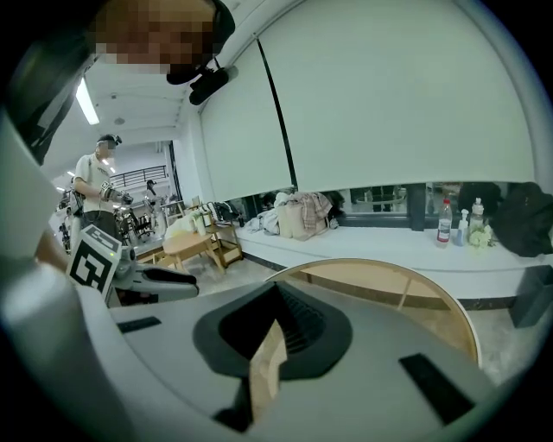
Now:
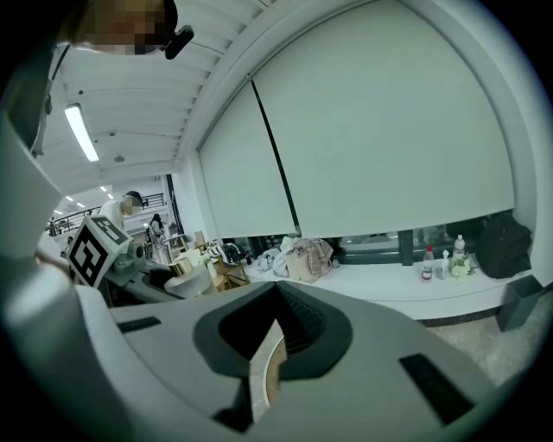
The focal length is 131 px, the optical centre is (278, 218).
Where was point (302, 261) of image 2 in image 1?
[295, 213]
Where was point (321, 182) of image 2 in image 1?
[322, 127]
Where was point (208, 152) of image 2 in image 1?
[210, 115]
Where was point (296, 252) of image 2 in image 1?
[290, 204]
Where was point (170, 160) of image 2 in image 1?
[171, 125]
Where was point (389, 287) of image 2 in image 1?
[397, 249]
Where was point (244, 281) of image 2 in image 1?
[235, 245]
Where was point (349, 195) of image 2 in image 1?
[353, 140]
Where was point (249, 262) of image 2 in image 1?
[242, 225]
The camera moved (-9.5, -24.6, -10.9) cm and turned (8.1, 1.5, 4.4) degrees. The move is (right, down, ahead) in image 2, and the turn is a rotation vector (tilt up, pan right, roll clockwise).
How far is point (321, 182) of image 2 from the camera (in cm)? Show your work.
In image 1: (322, 127)
Lens distortion: too large to triangulate
Depth: about 94.4 cm
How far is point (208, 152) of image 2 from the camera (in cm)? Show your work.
In image 1: (210, 115)
Lens distortion: too large to triangulate
Depth: about 194.8 cm
